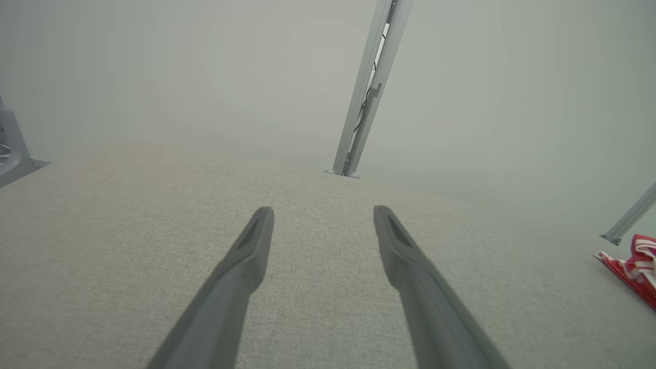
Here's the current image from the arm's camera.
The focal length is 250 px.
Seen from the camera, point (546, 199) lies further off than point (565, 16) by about 0.24 m.
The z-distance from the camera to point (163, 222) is 0.26 m.
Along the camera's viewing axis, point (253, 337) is 0.18 m out.
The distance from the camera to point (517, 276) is 0.30 m.
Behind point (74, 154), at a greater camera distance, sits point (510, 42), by 0.21 m.
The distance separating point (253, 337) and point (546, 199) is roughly 0.94 m.
